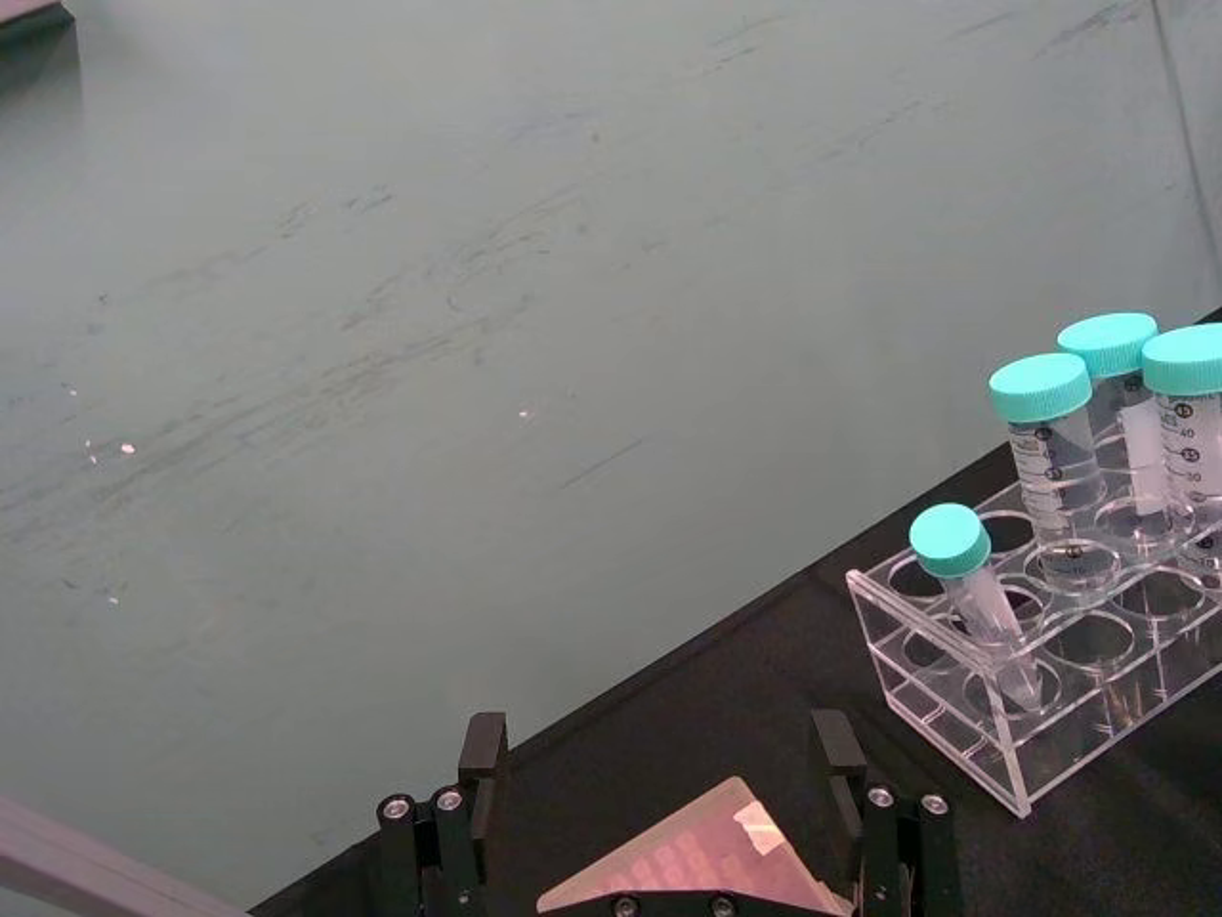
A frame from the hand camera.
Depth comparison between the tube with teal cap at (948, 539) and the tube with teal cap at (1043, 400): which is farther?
The tube with teal cap at (948, 539).
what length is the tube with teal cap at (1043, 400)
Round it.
8 centimeters.
